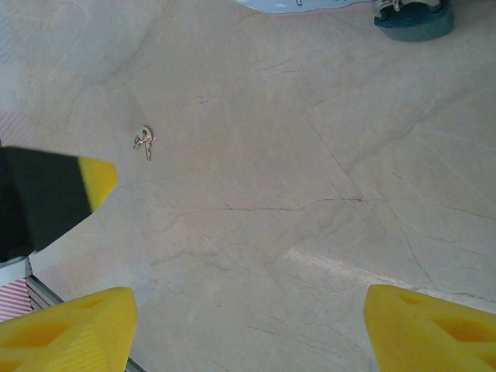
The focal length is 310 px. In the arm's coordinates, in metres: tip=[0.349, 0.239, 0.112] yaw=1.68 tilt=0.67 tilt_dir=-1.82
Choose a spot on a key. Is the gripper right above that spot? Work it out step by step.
Key: pixel (144, 140)
Where the gripper would land: (354, 215)
Error right in the image ≈ -0.189 m
Error up in the image ≈ 0.034 m
Image right, in the arm's axes = (cos(yaw), sin(yaw)) = (cos(1.68), sin(1.68)) = (-0.109, 0.994)
Image up, in the arm's axes = (-sin(yaw), cos(yaw)) = (-0.994, -0.109)
Move = error right * image right + error up * image up = -0.189 * (-0.109, 0.994) + 0.034 * (-0.994, -0.109) = (-0.013, -0.192) m
New position = tip + move = (0.349, 0.239) + (-0.013, -0.192) = (0.336, 0.047) m
Length of the move = sqrt((-0.013)^2 + (-0.192)^2) = 0.192 m
Lined up (within 0.02 m)? 0.192 >= 0.02, so no
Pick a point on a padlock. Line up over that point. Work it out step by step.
Padlock: pixel (415, 21)
Where the gripper would land: (354, 215)
Error right in the image ≈ 0.026 m
Error up in the image ≈ 0.089 m
Image right, in the arm's axes = (cos(yaw), sin(yaw)) = (cos(1.68), sin(1.68)) = (-0.109, 0.994)
Image up, in the arm's axes = (-sin(yaw), cos(yaw)) = (-0.994, -0.109)
Move = error right * image right + error up * image up = 0.026 * (-0.109, 0.994) + 0.089 * (-0.994, -0.109) = (-0.091, 0.016) m
New position = tip + move = (0.349, 0.239) + (-0.091, 0.016) = (0.258, 0.255) m
Length of the move = sqrt((-0.091)^2 + 0.016^2) = 0.092 m
Lined up already (within 0.02 m)? 0.092 >= 0.02, so no
